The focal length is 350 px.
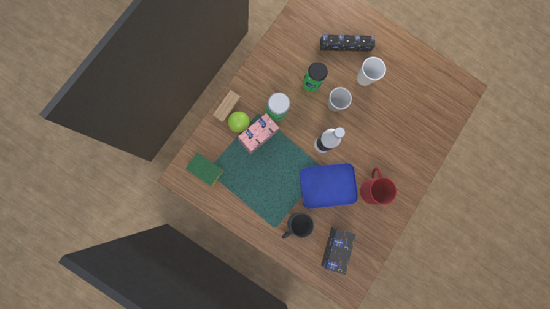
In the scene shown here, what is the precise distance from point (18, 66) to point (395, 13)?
2366mm

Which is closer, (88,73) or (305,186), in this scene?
(88,73)

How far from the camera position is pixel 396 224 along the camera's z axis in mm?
1229

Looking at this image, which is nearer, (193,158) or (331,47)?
(193,158)

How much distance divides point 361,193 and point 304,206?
208 millimetres

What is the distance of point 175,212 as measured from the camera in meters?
2.015

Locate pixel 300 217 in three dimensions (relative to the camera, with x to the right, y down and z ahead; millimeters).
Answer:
(88, 220, 1198)

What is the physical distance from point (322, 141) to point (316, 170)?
0.148m

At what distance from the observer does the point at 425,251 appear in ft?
6.931

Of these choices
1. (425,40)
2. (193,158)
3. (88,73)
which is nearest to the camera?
(88,73)

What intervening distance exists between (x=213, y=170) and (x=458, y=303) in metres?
1.818

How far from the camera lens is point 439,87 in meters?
1.311

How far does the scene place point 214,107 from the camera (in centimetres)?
122.7

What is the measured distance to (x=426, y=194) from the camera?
2.160m

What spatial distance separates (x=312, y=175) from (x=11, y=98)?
189.2 cm

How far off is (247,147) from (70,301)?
1.529 metres

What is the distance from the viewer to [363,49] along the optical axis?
1.287m

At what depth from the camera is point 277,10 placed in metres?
2.234

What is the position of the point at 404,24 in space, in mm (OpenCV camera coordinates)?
(861, -865, 2300)

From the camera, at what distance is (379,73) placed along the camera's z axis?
1236 mm

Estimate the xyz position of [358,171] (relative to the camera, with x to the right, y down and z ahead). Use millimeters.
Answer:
(298, 60, 1242)

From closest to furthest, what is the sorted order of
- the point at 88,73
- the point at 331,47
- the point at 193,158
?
the point at 88,73, the point at 193,158, the point at 331,47

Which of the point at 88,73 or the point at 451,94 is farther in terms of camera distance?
the point at 451,94
